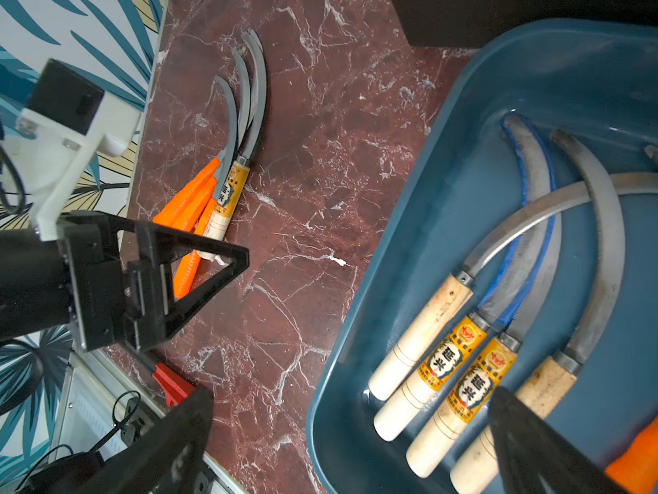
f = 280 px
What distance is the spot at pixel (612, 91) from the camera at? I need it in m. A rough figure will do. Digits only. 0.17
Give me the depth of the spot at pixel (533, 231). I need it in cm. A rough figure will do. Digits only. 21
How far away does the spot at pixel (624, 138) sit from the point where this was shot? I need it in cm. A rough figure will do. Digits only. 19
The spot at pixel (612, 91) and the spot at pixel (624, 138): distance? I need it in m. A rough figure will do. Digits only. 0.04
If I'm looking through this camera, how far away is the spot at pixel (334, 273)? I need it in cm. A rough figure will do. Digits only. 31
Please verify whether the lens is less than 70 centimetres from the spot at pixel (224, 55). Yes
